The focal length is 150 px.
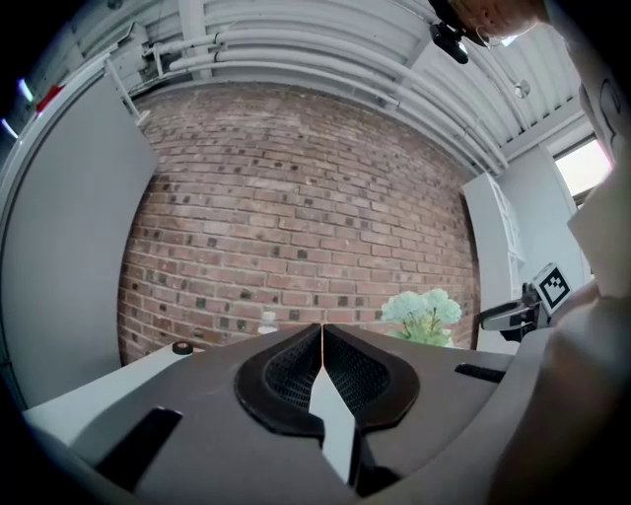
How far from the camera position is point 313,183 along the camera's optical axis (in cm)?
65.3

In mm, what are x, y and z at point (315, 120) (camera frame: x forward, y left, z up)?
(752, 28, 818)

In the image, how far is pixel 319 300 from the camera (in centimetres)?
56.2

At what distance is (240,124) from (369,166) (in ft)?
2.55

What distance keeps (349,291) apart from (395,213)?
1.604ft

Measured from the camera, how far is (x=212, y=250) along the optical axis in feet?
1.64

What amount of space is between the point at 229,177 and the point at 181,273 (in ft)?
1.48

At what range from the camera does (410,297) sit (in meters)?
0.26

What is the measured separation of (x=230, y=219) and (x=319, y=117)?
2.782 ft

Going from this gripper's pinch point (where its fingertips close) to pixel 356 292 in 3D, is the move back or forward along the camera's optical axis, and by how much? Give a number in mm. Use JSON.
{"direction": "forward", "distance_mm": 492}

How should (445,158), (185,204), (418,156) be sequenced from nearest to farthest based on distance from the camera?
(185,204) < (418,156) < (445,158)

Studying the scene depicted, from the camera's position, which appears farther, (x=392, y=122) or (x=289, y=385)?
(x=392, y=122)

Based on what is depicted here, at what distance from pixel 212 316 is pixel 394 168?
1.22m

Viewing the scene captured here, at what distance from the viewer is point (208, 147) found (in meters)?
0.57

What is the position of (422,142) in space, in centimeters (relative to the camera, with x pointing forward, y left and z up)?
(102.6, -94.5, 101.1)

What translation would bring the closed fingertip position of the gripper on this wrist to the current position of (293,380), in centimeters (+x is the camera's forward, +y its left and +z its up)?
(-4.1, 2.3, -1.9)

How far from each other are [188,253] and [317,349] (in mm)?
633

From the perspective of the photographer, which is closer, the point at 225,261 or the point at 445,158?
the point at 225,261

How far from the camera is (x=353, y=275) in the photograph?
2.014 feet

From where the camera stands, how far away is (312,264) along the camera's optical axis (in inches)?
22.91

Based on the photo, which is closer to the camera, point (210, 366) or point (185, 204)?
point (210, 366)

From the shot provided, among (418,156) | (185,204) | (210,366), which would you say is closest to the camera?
(210,366)

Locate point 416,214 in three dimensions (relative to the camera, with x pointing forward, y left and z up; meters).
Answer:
(0.781, -0.573, 0.224)

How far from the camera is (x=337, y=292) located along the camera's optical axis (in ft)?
1.92

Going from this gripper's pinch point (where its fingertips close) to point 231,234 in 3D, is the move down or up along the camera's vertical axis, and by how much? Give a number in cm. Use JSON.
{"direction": "up", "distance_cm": 12.4}

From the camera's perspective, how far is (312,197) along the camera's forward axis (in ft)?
2.09

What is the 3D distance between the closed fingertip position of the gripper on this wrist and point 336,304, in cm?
49.2
